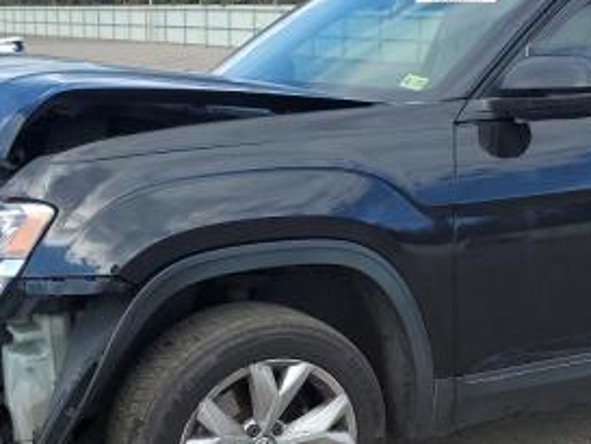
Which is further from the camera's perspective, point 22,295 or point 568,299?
point 568,299

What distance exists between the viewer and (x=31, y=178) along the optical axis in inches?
122

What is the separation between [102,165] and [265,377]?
2.41 ft

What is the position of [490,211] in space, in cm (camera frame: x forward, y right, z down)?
(345, 60, -3)

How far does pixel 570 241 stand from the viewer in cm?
358

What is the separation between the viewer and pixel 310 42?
14.5 ft

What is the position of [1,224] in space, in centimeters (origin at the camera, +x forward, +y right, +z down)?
(306, -76, 1)

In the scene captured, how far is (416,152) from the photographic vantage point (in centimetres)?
337

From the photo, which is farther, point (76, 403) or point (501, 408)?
point (501, 408)

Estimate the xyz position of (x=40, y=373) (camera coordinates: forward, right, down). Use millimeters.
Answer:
(3105, -680, 409)

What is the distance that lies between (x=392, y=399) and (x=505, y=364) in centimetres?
39

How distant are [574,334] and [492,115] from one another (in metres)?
0.80

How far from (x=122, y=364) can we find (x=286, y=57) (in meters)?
1.66

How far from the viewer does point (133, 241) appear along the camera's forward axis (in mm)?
3021

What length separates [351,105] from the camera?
11.3 feet

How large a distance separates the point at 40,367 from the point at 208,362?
44 cm

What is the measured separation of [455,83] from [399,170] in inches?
15.4

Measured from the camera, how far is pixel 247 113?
3372 mm

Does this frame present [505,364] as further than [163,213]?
Yes

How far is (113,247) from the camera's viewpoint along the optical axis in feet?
9.87

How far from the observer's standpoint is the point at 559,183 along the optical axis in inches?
139
